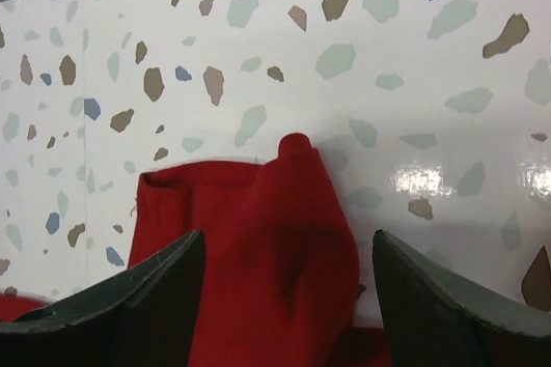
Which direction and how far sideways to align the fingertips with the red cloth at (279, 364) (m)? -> Left 0.004 m
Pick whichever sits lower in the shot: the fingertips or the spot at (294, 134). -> The fingertips
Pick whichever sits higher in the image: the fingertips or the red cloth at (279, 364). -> The fingertips
